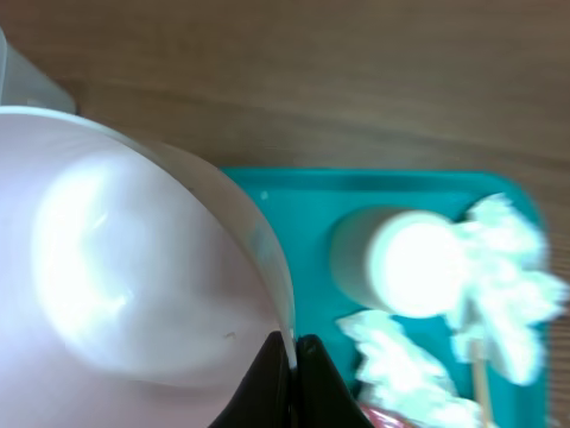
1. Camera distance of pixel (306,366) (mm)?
74 mm
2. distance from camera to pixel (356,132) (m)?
0.292 m
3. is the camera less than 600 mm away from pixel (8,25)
yes
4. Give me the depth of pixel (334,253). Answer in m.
0.273 m
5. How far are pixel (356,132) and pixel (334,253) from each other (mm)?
94 mm
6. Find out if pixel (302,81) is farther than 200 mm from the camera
yes
